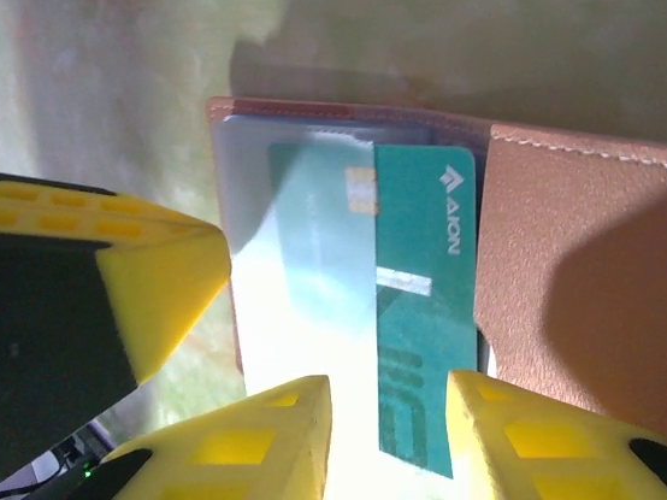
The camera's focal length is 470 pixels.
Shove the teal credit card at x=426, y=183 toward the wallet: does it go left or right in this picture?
Right.
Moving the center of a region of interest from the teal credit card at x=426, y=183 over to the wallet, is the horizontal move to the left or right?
Right.
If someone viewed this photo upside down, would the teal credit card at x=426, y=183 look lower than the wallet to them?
Yes.
